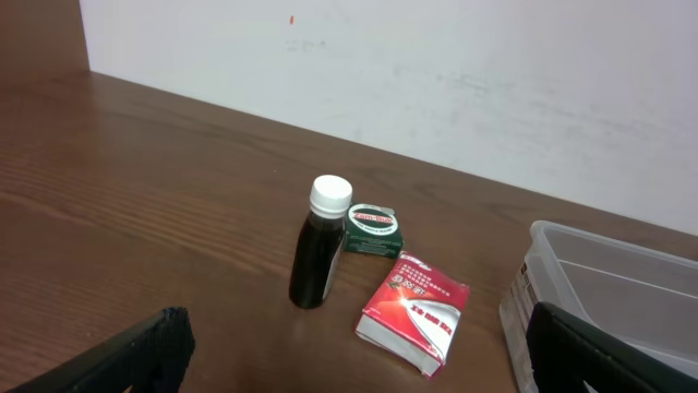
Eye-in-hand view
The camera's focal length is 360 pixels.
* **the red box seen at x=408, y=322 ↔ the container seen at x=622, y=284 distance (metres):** 0.213
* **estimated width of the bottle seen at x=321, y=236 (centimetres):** 3.3
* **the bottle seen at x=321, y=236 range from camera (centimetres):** 26.3
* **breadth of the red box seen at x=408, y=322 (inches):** 2.6
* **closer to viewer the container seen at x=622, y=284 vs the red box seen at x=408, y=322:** red box
